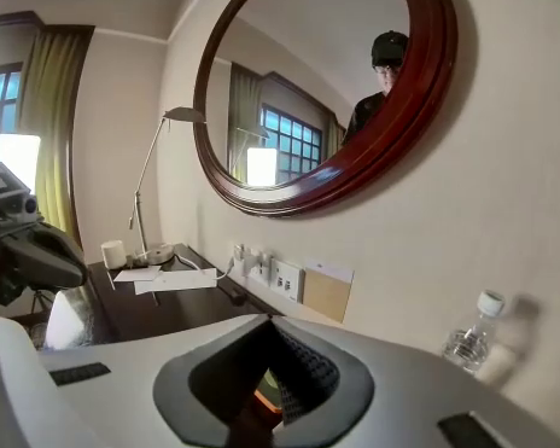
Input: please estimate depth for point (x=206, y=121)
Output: About 22.8 inches.
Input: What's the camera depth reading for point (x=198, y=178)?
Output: About 26.9 inches.
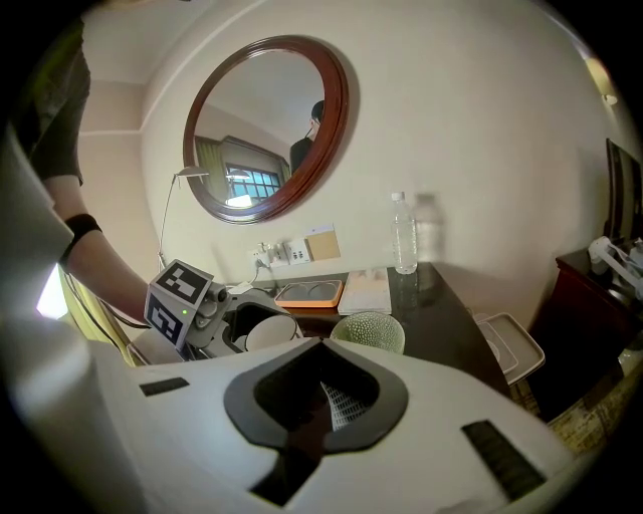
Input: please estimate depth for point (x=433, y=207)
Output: About 14.7 inches.
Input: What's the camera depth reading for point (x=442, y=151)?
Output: About 12.0 inches.
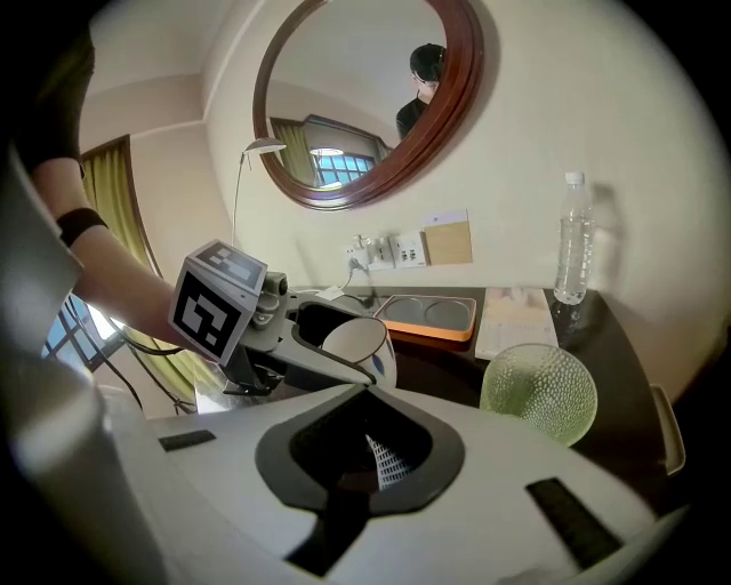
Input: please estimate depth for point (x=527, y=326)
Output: About 7.9 inches.
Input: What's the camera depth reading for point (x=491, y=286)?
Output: About 13.8 inches.
